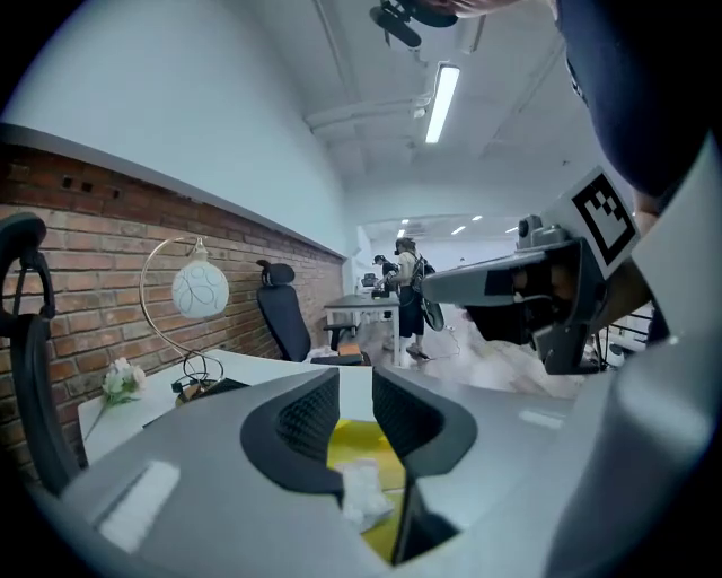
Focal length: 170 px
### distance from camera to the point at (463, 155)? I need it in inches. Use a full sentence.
Relative to the camera, the point at (463, 155) sits at a depth of 104.4 inches.

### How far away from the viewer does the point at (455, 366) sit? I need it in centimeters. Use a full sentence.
The point at (455, 366) appears at a camera distance of 166.1 centimeters.

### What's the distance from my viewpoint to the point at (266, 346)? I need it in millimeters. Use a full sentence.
The point at (266, 346) lies at roughly 1043 millimeters from the camera.

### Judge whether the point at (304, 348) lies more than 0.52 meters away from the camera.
Yes

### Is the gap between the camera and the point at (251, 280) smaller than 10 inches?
No

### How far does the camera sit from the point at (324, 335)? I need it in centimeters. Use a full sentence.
Measured from the camera, the point at (324, 335) is 208.1 centimeters away.

